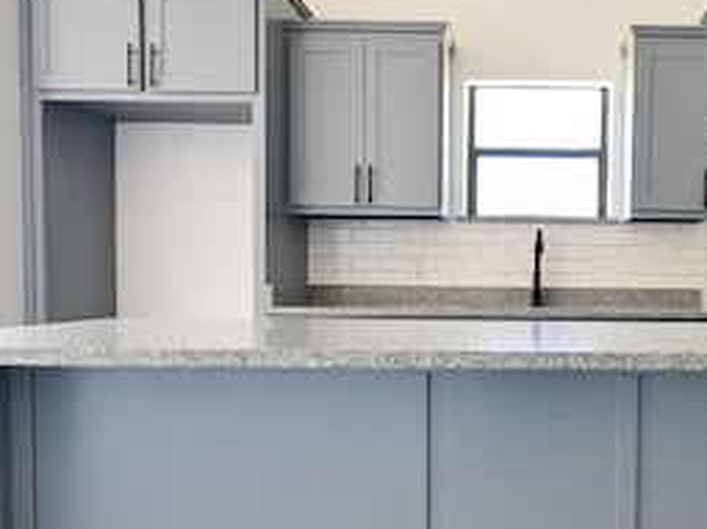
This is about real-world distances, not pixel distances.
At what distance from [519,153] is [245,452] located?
296cm

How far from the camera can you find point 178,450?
6.24 feet

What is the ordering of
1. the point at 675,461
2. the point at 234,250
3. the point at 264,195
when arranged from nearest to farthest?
the point at 675,461 < the point at 264,195 < the point at 234,250

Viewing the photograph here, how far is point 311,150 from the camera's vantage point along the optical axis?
4152 mm

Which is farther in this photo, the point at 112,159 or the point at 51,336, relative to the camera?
the point at 112,159

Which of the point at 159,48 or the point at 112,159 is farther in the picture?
the point at 112,159

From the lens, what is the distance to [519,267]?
4359 millimetres

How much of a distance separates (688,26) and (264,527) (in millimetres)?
3306

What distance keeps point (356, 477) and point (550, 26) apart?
3.25 meters

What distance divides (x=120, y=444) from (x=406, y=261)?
2.70 metres

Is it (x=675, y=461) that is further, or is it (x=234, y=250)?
(x=234, y=250)

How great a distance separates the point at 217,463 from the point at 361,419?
333 millimetres

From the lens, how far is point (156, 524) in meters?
1.91

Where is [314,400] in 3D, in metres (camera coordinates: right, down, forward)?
(-0.07, 0.30, 1.84)

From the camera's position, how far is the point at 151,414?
1.91 meters

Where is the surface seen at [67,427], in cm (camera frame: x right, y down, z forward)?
(-60, 36, 194)

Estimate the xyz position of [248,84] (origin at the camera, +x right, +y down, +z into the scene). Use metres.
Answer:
(-0.43, -0.80, 3.87)

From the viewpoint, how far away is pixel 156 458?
1909mm

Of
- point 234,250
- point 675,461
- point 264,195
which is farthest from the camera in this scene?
point 234,250

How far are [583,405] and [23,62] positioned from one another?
319 cm

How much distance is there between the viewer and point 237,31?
387 cm

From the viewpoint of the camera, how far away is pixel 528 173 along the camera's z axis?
14.4ft

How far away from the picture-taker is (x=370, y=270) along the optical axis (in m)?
4.49
